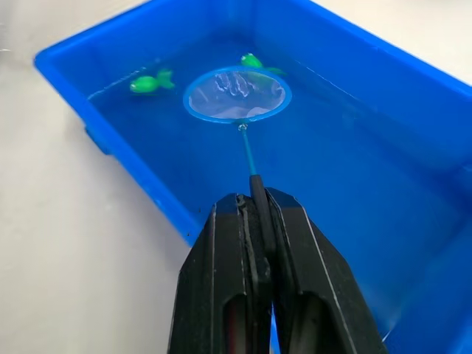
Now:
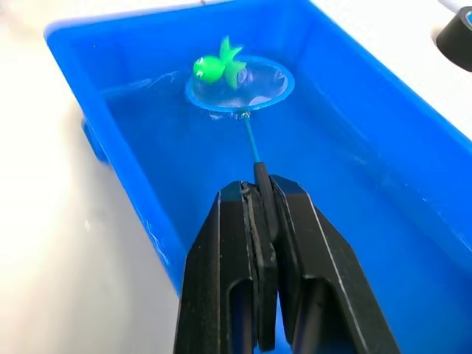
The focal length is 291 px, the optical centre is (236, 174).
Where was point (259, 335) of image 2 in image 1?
on the gripper
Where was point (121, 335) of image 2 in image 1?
[170, 281]
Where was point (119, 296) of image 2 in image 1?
[161, 253]
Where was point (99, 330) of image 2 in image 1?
[152, 281]
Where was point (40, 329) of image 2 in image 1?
[110, 288]
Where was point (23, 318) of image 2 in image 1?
[96, 284]
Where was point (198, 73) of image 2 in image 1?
moved
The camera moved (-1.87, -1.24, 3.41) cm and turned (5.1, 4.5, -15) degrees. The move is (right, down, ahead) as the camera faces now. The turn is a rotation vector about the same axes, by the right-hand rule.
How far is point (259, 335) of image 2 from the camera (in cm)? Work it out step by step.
Same point in image 1: it moves with the camera, so can't triangulate
Depth ≈ 6.3 cm
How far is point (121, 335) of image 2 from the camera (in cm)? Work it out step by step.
Same point in image 1: (170, 281)
Lens distortion: small
Without the rotation = (170, 281) rotated by (-5.1, -4.5, 15) degrees = (112, 289)
Disparity in y = 289 - 335 = -46 px
Pixels from centre = 289 - 174 = 115 px
Depth = (focal length · move down - pixels from centre · move ahead) / disparity = (291 · (-1.24) - 115 · 3.41) / (-46) = (-360.84 - 392.15) / (-46) = -752.99 / (-46) = 16.4 cm
